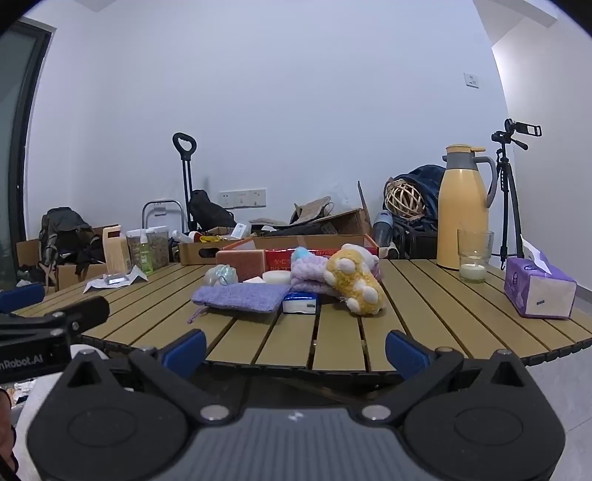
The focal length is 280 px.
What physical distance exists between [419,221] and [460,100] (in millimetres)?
773

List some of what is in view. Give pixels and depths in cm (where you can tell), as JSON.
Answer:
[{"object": "purple drawstring pouch", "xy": [240, 296], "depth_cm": 37.7}, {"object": "yellow thermos", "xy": [462, 207], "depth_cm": 54.1}, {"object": "small blue tissue pack", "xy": [300, 302], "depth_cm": 39.8}, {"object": "purple tissue box", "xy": [538, 286]}, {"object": "white sponge", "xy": [277, 276], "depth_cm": 49.7}, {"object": "glass candle", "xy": [474, 256]}]

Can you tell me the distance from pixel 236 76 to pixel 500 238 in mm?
1638

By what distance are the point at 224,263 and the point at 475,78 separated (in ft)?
5.23

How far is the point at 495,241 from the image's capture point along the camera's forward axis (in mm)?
1159

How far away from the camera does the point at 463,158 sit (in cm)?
53.5

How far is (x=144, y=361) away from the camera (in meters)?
0.07

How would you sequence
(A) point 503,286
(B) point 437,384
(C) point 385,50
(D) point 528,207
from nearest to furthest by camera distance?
(B) point 437,384 < (A) point 503,286 < (C) point 385,50 < (D) point 528,207

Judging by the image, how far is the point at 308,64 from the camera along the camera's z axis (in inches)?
44.37

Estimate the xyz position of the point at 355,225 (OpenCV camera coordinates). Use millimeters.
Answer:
(197, -141, 907)

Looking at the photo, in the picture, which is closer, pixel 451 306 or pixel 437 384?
pixel 437 384

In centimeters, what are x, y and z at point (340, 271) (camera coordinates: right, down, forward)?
(5.8, 0.4, 36.8)

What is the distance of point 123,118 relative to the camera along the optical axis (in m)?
1.29

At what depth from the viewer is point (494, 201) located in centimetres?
113.7

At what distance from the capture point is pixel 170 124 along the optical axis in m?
1.28

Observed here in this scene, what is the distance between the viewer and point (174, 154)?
1316 mm

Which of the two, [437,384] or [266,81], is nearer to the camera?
[437,384]

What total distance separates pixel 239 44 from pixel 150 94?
23.93 inches
